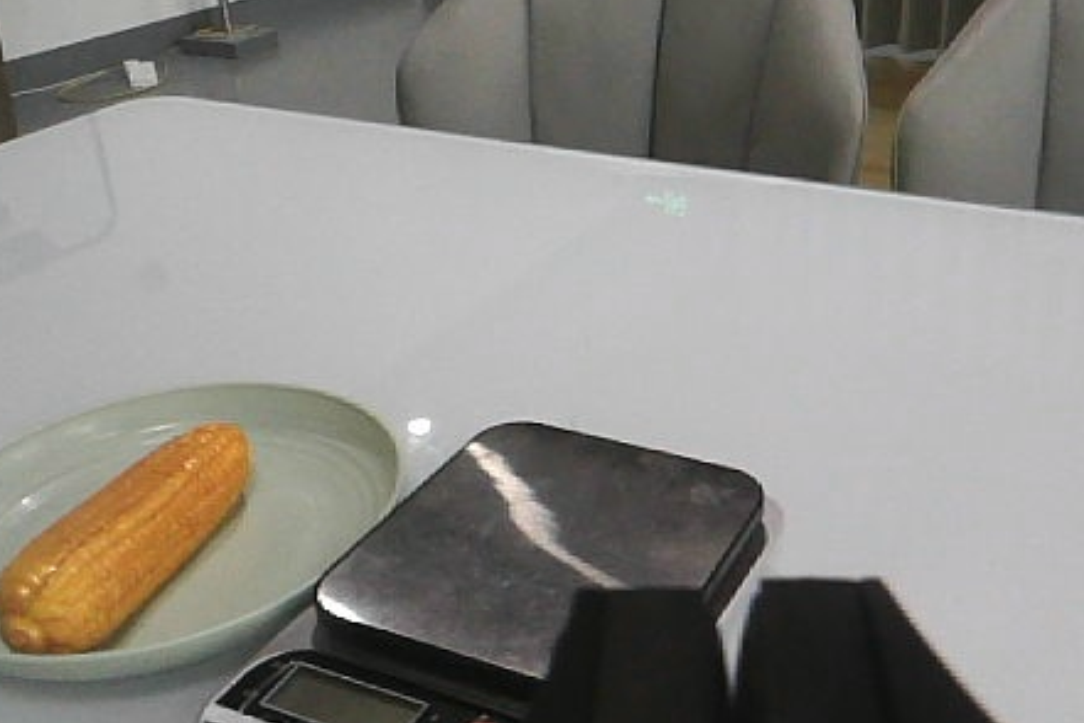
[request] Suppose a robot drags the corn a little to the left. Relative to the image, is that away from the centre or toward the centre?
[reply] away from the centre
[request] If only the right half of the picture were kept, would the corn be cropped out?
[reply] yes
